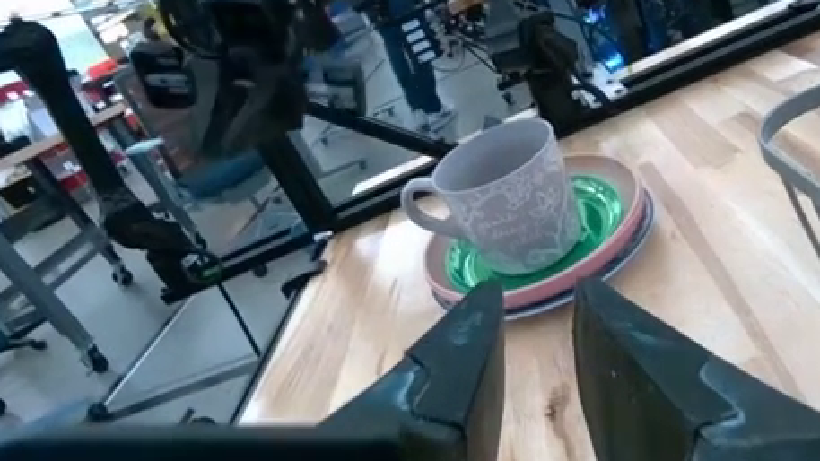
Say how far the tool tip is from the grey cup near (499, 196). 0.309 metres
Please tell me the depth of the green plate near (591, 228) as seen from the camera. 0.476 metres
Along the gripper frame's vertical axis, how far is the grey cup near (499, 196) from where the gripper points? 0.082 metres down
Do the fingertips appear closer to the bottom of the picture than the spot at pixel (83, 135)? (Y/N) Y
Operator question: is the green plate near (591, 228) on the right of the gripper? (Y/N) Y
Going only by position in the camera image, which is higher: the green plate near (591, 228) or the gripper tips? the green plate near (591, 228)
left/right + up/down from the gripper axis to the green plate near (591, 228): 0.073 metres right / 0.126 metres down
